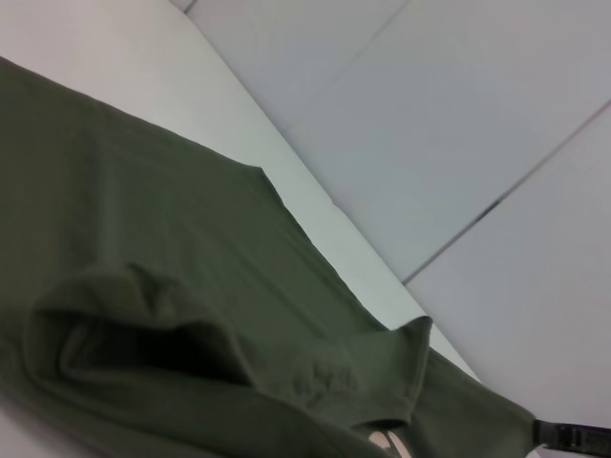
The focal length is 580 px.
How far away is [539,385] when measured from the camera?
85.5 cm

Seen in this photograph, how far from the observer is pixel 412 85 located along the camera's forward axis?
1.033 metres

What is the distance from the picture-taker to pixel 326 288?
62.0 cm

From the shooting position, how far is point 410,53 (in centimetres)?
104.6

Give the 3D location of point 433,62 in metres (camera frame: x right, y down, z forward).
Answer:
(0.235, -0.298, 1.021)

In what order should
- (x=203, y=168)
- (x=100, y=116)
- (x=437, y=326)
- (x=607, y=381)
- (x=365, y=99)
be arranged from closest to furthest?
1. (x=100, y=116)
2. (x=203, y=168)
3. (x=607, y=381)
4. (x=437, y=326)
5. (x=365, y=99)

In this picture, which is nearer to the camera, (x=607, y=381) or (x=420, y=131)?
(x=607, y=381)

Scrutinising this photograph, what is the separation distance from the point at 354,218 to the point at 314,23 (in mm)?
409

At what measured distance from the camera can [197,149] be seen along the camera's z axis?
634 millimetres

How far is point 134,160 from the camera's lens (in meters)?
0.486

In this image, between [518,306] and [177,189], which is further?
[518,306]

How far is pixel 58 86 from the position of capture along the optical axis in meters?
0.472

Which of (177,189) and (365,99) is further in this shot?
(365,99)

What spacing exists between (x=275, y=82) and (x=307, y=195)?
14.15 inches

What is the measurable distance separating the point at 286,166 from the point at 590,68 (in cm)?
48.7

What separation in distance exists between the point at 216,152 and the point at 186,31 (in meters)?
0.564

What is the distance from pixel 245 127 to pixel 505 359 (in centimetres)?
53.7

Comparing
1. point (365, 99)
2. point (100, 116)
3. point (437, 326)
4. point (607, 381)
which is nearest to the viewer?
point (100, 116)

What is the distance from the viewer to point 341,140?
1.086 m

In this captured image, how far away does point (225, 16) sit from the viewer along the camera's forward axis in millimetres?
1256

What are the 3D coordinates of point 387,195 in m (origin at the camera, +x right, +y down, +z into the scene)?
(0.155, -0.067, 1.020)

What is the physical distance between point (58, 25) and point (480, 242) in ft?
2.188

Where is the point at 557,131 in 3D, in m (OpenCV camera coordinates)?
(0.395, -0.156, 0.900)
